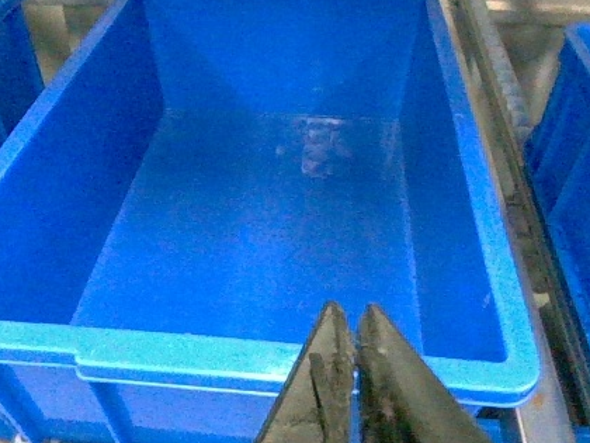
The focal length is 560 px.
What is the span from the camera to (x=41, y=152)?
1.449ft

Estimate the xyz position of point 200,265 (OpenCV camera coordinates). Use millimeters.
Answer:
(-94, 43, 561)

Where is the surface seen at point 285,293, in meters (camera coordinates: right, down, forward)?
(-0.009, 0.068, 0.538)

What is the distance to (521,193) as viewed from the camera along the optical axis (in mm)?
595

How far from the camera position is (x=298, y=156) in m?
0.694

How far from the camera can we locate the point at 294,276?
553 mm

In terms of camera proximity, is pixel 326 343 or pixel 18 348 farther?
pixel 18 348

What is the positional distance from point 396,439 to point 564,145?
1.847ft

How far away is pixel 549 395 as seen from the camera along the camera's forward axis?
1.376 feet

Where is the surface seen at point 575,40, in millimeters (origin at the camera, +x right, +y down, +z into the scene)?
(295, -191, 577)

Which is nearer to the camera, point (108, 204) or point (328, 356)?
point (328, 356)

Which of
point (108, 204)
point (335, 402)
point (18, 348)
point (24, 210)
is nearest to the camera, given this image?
point (335, 402)

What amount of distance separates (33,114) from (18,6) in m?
0.273

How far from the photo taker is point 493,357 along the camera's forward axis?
0.321 metres

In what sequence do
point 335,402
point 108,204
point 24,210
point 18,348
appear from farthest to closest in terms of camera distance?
point 108,204 > point 24,210 > point 18,348 > point 335,402

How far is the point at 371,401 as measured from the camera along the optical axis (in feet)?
0.274

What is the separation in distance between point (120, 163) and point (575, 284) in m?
0.471

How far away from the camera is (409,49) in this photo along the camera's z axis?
699mm

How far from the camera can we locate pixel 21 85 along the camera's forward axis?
655 millimetres

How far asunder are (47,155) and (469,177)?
0.334 metres

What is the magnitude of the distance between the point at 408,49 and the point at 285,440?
0.690 m

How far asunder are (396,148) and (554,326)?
0.302 m
